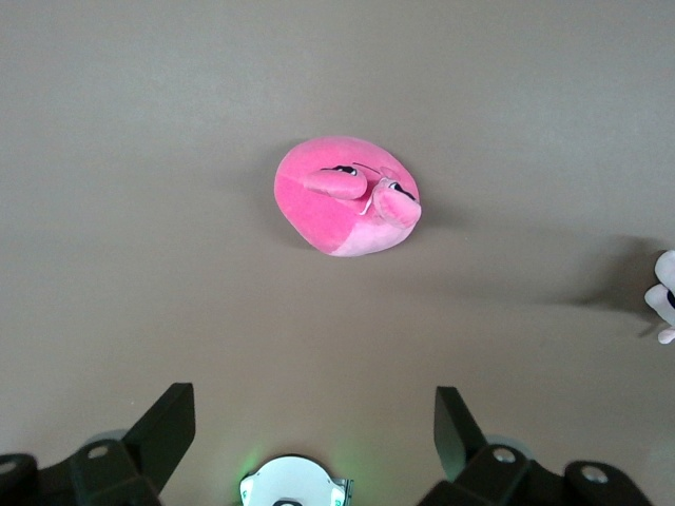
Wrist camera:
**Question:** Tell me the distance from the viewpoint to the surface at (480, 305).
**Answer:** 61.5cm

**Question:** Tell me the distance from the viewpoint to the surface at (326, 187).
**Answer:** 39.8cm

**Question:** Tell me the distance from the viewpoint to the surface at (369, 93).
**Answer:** 54.0cm

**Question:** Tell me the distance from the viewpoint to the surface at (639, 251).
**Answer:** 59.0cm

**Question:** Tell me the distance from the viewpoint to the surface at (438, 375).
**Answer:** 64.5cm

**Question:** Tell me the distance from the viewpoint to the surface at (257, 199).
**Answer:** 57.8cm

